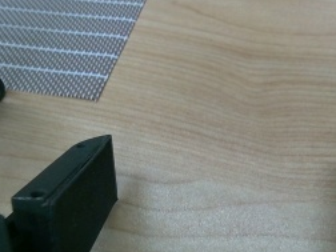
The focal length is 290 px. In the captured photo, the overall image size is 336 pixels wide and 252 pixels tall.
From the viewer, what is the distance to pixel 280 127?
0.361 feet

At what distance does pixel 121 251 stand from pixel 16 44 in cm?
11.7

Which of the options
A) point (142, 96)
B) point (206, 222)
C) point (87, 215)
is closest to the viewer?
point (87, 215)

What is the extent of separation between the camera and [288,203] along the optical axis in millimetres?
95

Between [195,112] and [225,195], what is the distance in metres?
0.037

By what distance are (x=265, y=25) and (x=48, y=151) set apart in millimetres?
114

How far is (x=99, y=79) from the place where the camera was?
13.6 centimetres

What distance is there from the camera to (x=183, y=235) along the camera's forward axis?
96 millimetres

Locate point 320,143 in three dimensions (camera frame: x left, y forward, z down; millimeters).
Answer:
(-59, 104, 7)

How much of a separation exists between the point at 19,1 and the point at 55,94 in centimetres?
7.4

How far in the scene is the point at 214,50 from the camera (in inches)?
5.33

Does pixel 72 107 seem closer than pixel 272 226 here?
No

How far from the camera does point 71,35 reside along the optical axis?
0.154 m

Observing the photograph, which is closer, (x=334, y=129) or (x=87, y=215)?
(x=87, y=215)

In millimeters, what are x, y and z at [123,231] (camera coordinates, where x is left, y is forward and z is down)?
(15, 100, 36)

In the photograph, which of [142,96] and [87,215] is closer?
[87,215]

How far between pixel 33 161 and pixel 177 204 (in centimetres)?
5.9

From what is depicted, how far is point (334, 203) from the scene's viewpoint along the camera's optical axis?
0.304 feet

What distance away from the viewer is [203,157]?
0.109m

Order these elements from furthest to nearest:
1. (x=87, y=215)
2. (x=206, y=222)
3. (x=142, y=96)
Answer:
(x=142, y=96), (x=206, y=222), (x=87, y=215)

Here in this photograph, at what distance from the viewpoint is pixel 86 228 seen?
72 millimetres

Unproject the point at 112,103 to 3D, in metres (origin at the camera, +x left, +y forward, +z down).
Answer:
(0.023, 0.128, -0.010)
